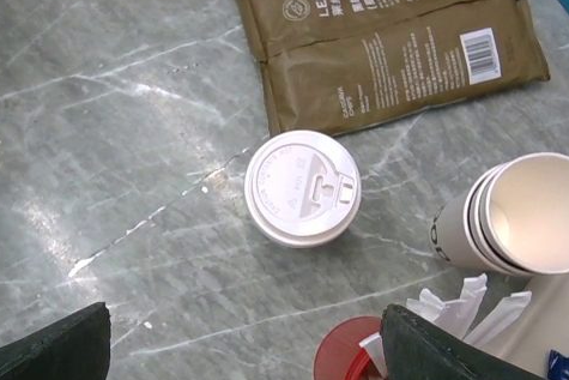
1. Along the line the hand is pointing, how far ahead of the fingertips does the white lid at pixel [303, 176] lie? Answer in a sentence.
Projected onto the approach axis, the distance from the fingertips to the white lid at pixel [303, 176] comes to 18.9 cm.
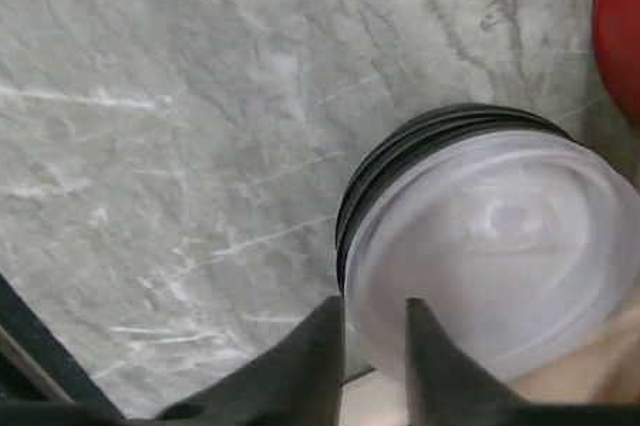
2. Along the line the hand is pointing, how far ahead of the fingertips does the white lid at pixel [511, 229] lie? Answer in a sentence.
Projected onto the approach axis, the distance from the fingertips to the white lid at pixel [511, 229] comes to 2.9 cm.
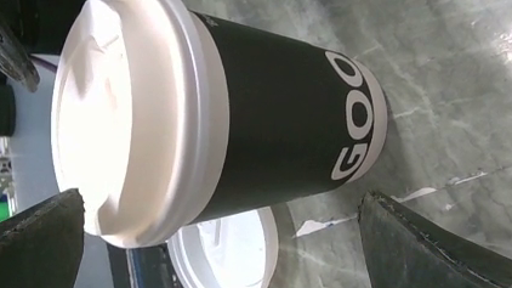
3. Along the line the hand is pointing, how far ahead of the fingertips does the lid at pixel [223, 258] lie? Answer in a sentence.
Projected onto the approach axis, the distance from the fingertips to the lid at pixel [223, 258] comes to 5.4 cm.
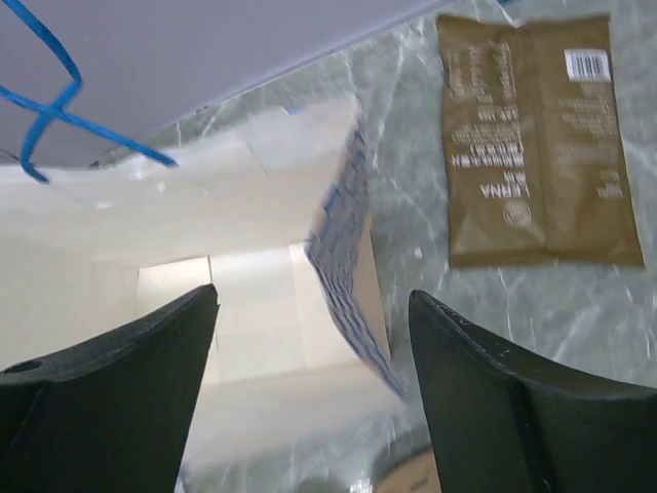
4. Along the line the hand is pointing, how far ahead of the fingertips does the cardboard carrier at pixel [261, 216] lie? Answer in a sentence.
Projected onto the approach axis, the distance from the fingertips to the cardboard carrier at pixel [261, 216] comes to 14.6 cm.
